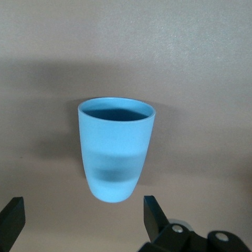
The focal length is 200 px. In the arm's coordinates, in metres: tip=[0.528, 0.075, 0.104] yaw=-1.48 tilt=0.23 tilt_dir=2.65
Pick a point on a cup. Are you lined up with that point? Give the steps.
Cup: at (115, 152)
Going straight down, the gripper lands at: (94, 165)
Error right in the image ~ 0.024 m
Error up in the image ~ 0.018 m
Image right, in the arm's axes = (cos(yaw), sin(yaw)) = (cos(-1.48), sin(-1.48)) = (0.091, -0.996)
Image up, in the arm's axes = (-sin(yaw), cos(yaw)) = (0.996, 0.091)
Move = error right * image right + error up * image up = 0.024 * (0.091, -0.996) + 0.018 * (0.996, 0.091) = (0.020, -0.022) m
New position = tip + move = (0.528, 0.075) + (0.020, -0.022) = (0.548, 0.053) m
Length of the move = sqrt(0.020**2 + (-0.022)**2) = 0.030 m
Lined up (within 0.02 m)? 0.030 >= 0.02, so no
